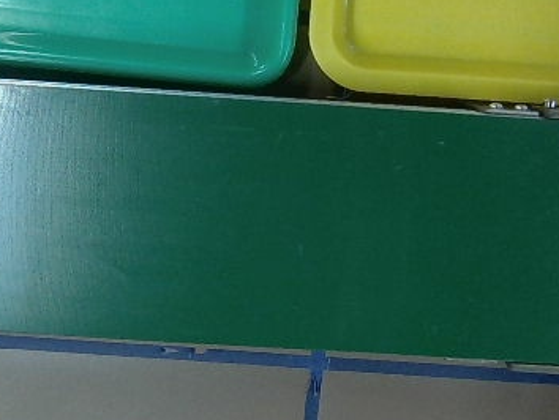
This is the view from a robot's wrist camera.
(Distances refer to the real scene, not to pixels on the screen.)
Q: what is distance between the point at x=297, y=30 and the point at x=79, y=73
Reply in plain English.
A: I get 14 cm.
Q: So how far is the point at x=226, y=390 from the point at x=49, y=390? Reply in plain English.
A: Looks like 13 cm.
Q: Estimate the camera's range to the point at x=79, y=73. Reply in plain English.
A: Close to 47 cm.
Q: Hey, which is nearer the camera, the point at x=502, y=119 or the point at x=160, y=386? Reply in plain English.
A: The point at x=502, y=119 is in front.
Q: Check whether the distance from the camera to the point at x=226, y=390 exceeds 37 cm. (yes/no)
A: Yes
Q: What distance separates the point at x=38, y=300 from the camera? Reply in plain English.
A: The depth is 44 cm.
